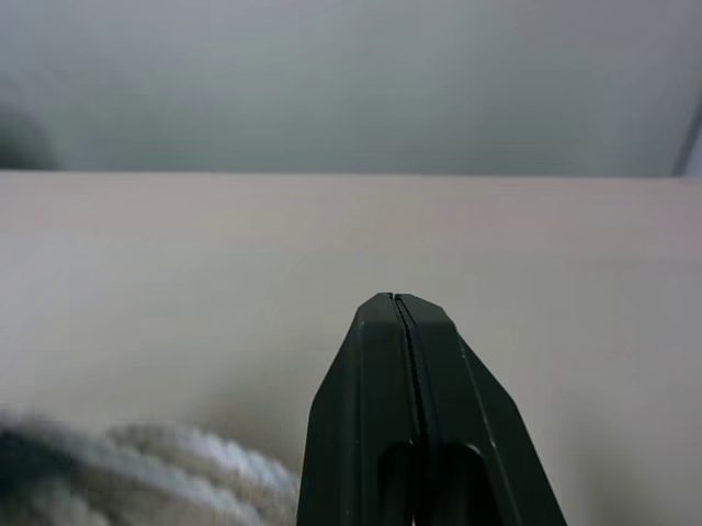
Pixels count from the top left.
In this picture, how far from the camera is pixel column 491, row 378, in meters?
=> ~0.068 meters.
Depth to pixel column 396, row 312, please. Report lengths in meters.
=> ~0.079 meters.
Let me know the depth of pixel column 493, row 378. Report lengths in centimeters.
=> ~6.8 centimeters.
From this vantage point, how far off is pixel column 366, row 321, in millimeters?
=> ~75 millimeters.
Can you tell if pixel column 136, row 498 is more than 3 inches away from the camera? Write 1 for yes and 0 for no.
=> 1
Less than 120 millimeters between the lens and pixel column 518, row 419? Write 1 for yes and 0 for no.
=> 1
